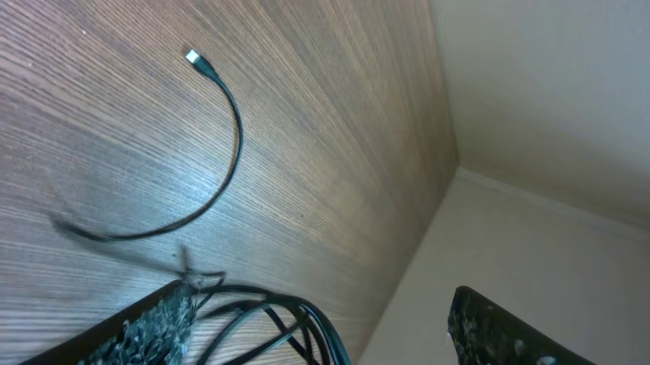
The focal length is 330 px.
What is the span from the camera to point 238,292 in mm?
382

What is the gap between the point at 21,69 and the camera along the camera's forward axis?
17.4cm

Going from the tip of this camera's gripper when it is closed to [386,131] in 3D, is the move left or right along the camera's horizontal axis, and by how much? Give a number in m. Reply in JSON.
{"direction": "right", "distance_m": 0.098}

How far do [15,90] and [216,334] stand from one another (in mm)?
306

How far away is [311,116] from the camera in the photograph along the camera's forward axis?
14.59 inches

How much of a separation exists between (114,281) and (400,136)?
464 millimetres

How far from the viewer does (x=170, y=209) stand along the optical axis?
0.274m

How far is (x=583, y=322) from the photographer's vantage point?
0.749 m

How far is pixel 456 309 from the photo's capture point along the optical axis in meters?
0.094

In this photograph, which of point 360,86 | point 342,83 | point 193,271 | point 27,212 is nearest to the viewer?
point 27,212

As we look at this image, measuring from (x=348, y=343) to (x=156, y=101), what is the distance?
0.709 metres

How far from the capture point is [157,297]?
0.258ft

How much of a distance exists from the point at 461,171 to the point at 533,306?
40.0 centimetres

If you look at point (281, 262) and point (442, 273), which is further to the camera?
point (442, 273)

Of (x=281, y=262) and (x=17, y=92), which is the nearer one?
(x=17, y=92)

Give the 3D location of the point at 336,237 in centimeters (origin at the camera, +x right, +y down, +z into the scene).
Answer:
(1.8, 8.7, 52.7)

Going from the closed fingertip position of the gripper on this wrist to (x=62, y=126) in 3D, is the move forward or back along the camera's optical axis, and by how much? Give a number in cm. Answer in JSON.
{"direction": "forward", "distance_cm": 10.0}

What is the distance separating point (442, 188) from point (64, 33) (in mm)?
879

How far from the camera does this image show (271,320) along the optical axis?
0.462m

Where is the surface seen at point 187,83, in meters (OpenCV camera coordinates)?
(-0.104, -0.075, 0.246)

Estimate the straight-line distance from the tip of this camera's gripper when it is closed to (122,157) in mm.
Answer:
201

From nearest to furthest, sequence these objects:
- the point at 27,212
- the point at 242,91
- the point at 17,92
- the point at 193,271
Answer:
the point at 17,92
the point at 27,212
the point at 242,91
the point at 193,271

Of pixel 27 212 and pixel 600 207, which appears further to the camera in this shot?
pixel 600 207

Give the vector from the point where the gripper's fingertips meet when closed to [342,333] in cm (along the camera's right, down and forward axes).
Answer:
(3.8, 29.0, 61.5)

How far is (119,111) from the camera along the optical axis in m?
0.216

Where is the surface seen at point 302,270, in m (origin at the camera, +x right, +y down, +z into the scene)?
(-0.034, 0.126, 0.476)

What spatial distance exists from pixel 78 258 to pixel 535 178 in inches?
35.65
